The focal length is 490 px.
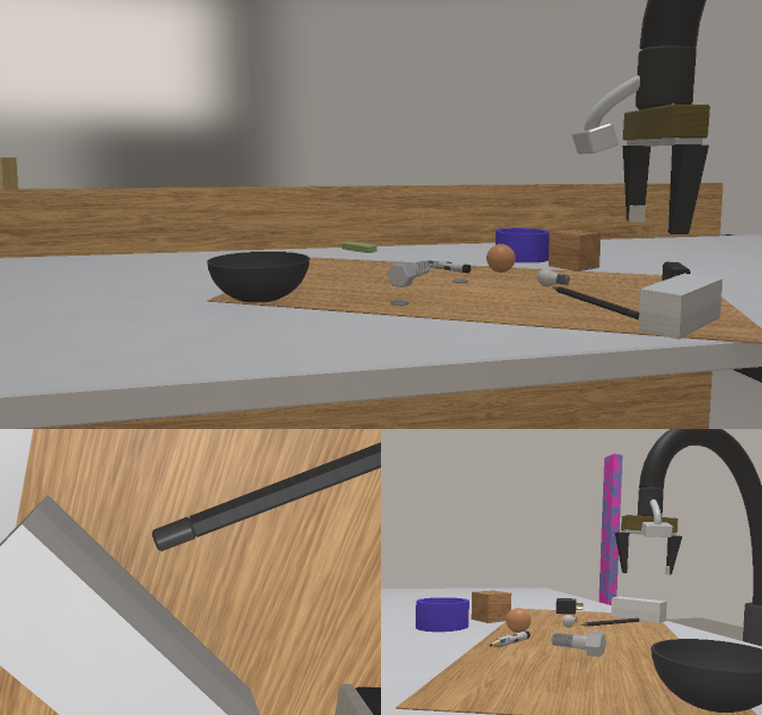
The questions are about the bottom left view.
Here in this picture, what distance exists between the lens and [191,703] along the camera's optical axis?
0.527ft

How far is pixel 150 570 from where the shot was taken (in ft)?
0.62

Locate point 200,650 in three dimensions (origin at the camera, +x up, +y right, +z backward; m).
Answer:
(-0.030, 0.004, -0.192)

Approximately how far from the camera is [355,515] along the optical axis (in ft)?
0.62

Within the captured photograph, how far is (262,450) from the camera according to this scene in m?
0.18

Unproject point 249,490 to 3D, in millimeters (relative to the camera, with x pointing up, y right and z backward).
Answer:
(30, 21, -182)

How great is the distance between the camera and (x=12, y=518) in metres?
0.18

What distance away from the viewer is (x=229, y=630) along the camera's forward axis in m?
0.20

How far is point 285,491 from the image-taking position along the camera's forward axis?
0.18 meters

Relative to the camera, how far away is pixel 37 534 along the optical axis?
0.14 m

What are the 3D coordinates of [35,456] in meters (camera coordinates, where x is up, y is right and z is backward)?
(0.041, -0.055, -0.170)

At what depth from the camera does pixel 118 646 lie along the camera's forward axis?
0.15 meters
